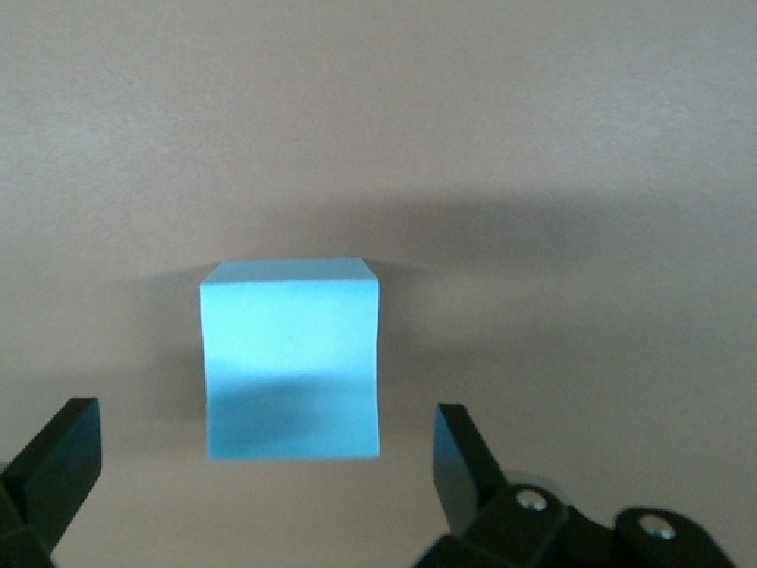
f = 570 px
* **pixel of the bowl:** bowl not found
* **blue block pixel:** (292, 360)
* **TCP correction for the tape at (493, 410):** not in this picture
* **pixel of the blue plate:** no blue plate in view
